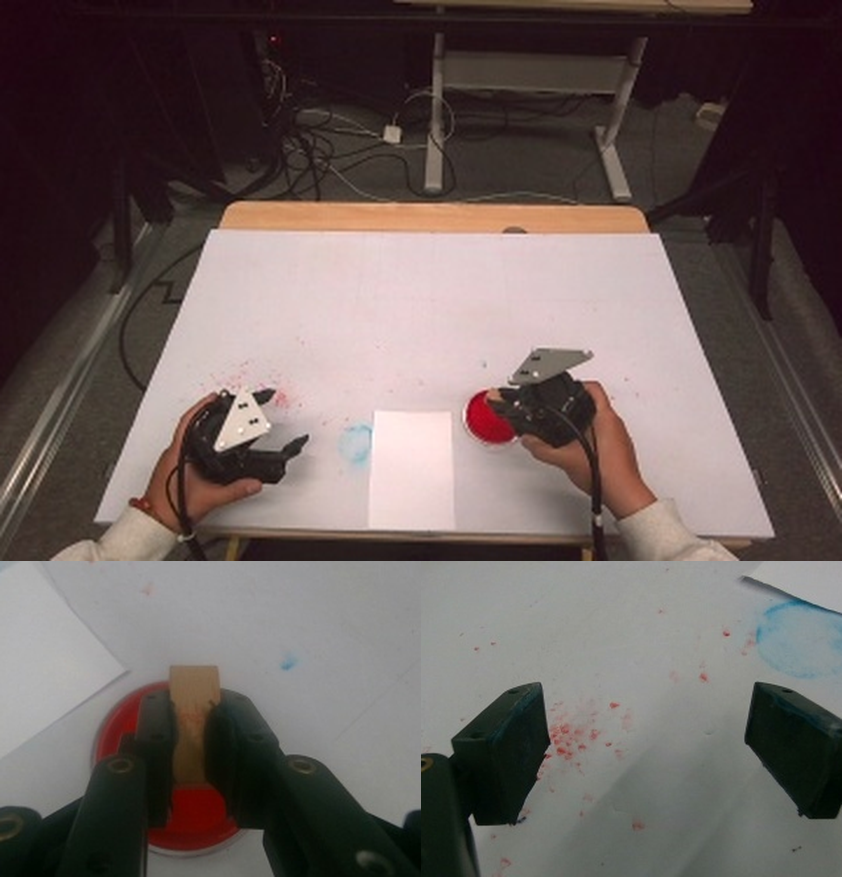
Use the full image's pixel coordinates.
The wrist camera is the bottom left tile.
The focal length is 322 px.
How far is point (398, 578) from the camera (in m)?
0.215
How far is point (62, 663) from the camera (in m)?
0.174
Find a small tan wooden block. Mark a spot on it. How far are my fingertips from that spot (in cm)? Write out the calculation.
Where the fingertips would meet: pixel (191, 725), depth ≈ 11.2 cm
Small tan wooden block: pixel (194, 696), depth ≈ 10.5 cm
Ahead = object depth - fingertip depth = 10.5 - 11.2 = -0.7 cm
Right of the fingertips ≈ 0.0 cm
Down from the fingertips ≈ -1.0 cm
Straight-line distance = √(ahead² + right² + down²) = √((-0.7)² + 0.0² + (-1.0)²) = 1.2 cm
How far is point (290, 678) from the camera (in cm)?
17.9
